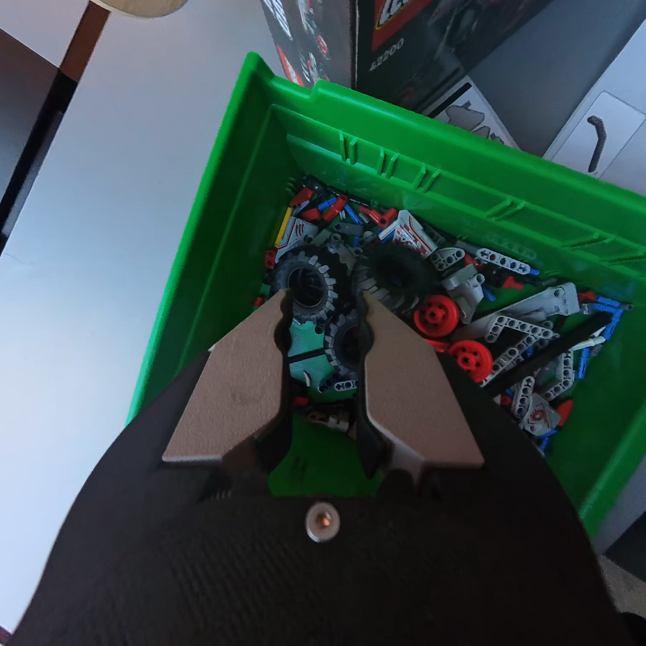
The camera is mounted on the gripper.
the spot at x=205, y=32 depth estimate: 22.4 cm
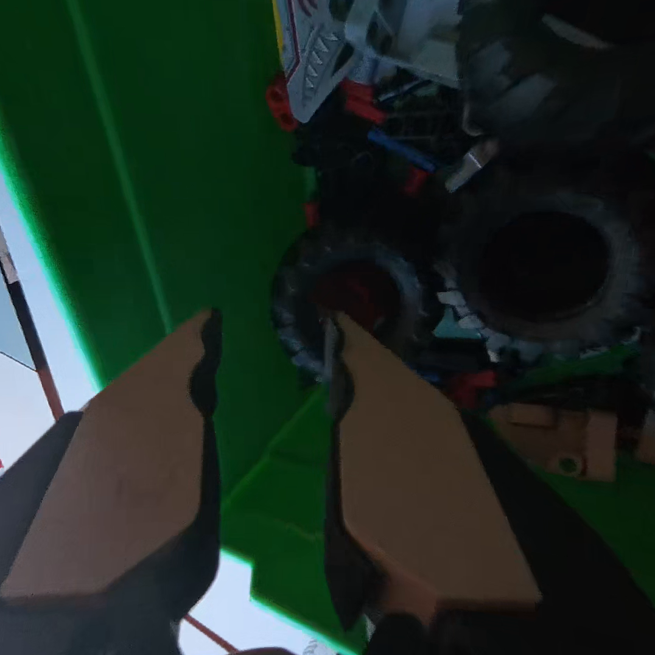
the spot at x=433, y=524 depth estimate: 7.3 cm
